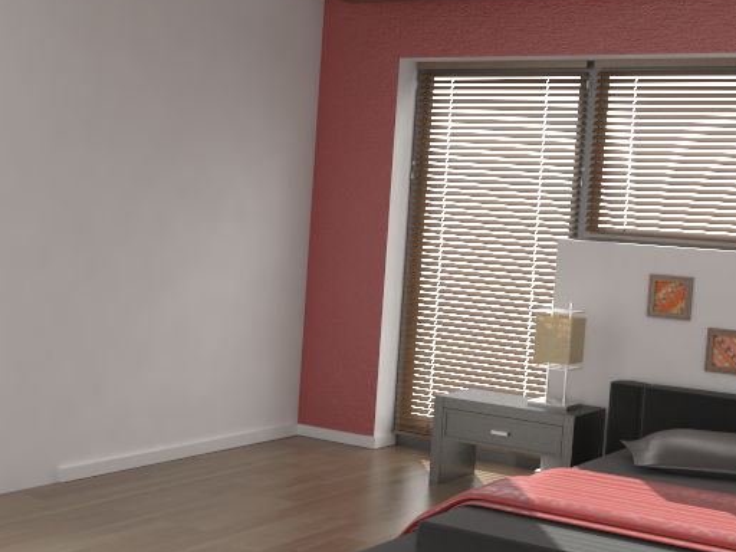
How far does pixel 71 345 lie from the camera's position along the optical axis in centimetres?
554

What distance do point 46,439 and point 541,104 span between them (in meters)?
3.00

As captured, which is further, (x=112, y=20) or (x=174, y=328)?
(x=174, y=328)

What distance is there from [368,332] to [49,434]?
205cm

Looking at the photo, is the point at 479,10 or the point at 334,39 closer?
the point at 479,10

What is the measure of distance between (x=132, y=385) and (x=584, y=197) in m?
2.45

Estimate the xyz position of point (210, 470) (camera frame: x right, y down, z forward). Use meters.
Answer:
(-0.75, 0.93, 6.02)

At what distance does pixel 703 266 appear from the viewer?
5.92 m

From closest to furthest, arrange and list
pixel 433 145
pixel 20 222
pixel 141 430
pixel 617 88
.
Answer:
1. pixel 20 222
2. pixel 141 430
3. pixel 617 88
4. pixel 433 145

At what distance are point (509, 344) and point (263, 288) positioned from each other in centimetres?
132

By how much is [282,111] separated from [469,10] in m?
1.10

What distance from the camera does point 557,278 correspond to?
6278mm

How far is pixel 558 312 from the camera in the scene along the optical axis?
627 centimetres

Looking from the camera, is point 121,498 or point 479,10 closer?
point 121,498

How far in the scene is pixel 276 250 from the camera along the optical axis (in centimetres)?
686

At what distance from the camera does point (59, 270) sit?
5441mm

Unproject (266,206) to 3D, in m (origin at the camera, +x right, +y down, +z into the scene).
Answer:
(-0.54, -0.37, 6.74)

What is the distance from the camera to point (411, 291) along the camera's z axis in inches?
277

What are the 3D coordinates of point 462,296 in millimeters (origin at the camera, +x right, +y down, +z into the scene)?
(499, 112, 6864)

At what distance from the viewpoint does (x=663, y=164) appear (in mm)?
6356

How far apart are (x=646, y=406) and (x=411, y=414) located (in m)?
1.54

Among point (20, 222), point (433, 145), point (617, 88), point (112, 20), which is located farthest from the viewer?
point (433, 145)

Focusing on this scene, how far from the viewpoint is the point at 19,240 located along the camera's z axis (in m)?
5.22
